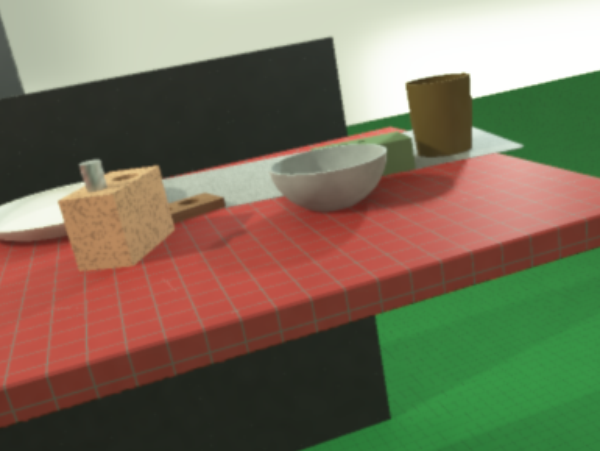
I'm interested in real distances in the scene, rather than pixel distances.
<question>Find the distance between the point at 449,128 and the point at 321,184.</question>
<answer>~0.248 m.</answer>
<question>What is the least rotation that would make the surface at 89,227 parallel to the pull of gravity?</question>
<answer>~0°.</answer>
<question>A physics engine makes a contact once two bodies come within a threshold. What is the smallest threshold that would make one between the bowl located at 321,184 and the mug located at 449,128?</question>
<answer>~0.122 m.</answer>
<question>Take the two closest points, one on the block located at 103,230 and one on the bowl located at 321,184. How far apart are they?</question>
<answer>~0.112 m.</answer>
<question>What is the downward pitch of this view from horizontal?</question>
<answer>~16°.</answer>
